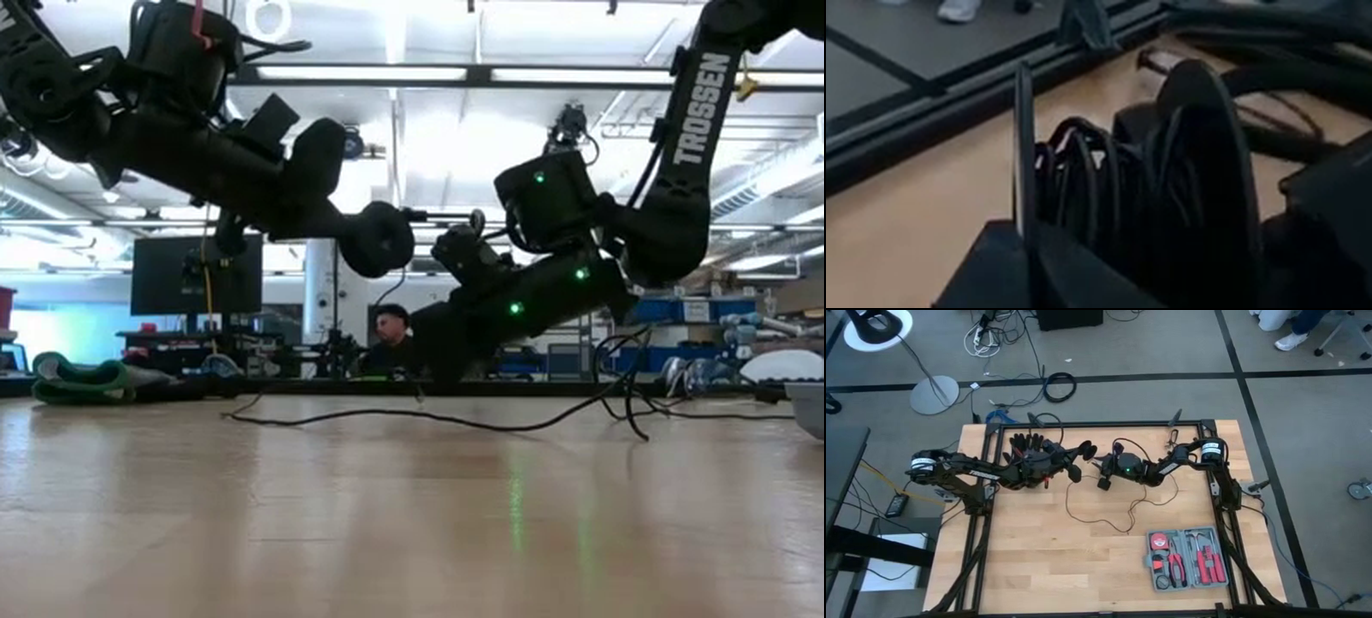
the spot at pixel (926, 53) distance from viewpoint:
2.3 m.
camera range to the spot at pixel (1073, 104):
0.5 m.
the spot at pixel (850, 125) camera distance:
1.8 m.
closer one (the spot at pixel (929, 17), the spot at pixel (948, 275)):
The spot at pixel (948, 275).
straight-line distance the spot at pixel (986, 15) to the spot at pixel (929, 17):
0.2 m.
